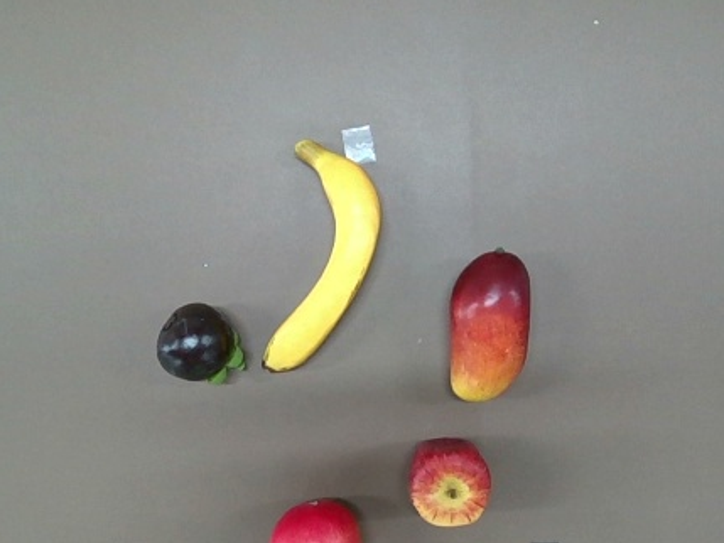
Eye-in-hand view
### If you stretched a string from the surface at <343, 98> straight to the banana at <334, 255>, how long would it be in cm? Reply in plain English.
Around 13.0 cm.

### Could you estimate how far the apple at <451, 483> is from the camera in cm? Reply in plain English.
Around 49.5 cm.

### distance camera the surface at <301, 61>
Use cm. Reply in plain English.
It's 54.6 cm away.

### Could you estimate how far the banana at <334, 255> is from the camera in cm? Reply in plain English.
Looks like 52.7 cm.

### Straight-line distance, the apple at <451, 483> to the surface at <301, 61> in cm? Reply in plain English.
~35.8 cm

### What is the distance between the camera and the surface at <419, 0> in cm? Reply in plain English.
The depth is 53.8 cm.

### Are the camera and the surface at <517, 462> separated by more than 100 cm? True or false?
False

